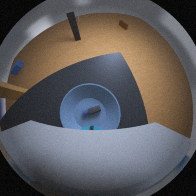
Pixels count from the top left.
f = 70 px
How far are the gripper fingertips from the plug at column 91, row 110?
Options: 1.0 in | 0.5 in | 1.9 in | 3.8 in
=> 1.9 in
